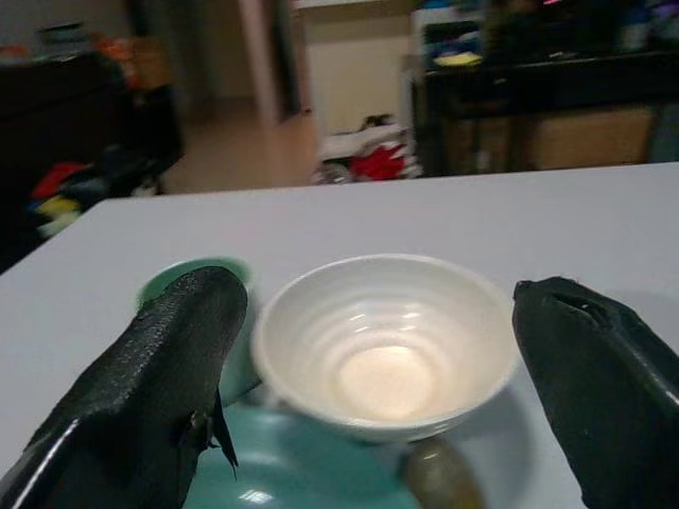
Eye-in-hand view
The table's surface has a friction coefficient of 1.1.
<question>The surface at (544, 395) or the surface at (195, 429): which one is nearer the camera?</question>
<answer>the surface at (195, 429)</answer>
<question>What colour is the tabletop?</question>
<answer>The tabletop is white.</answer>
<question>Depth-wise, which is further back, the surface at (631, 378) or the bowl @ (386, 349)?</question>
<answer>the bowl @ (386, 349)</answer>
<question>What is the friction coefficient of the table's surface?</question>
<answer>The table's surface has a friction coefficient of 1.1.</answer>
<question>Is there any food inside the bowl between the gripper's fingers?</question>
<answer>No, it is empty.</answer>
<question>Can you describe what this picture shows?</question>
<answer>Two black gripper fingers are on either side of some dishes on a table, with a cluttered, blurry room in the background.</answer>
